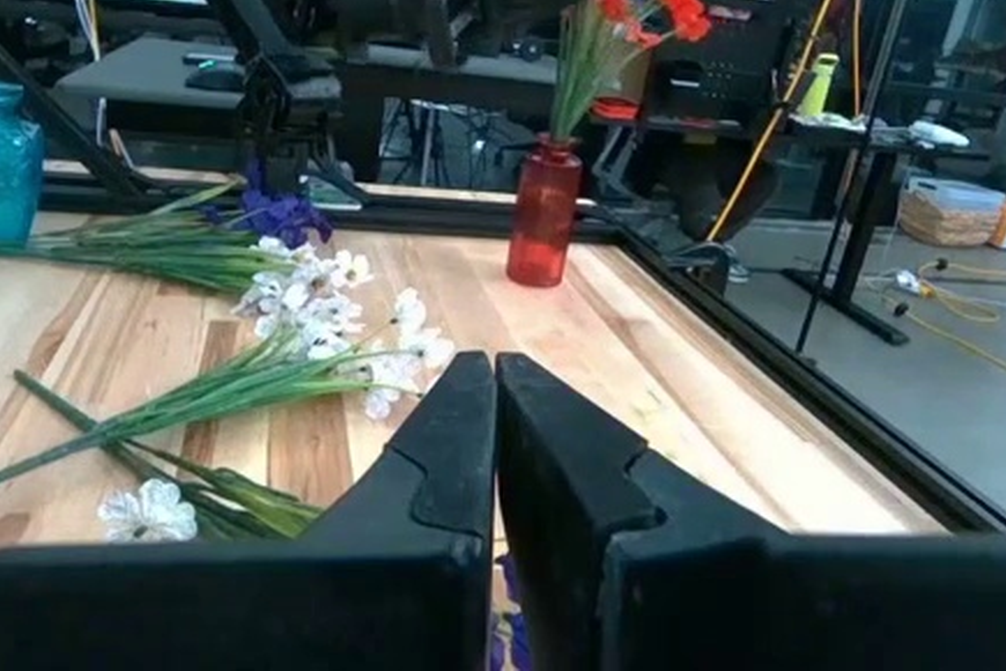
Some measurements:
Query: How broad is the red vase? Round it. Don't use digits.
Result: five centimetres
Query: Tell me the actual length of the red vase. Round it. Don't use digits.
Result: thirteen centimetres
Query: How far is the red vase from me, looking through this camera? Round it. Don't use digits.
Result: sixty-five centimetres
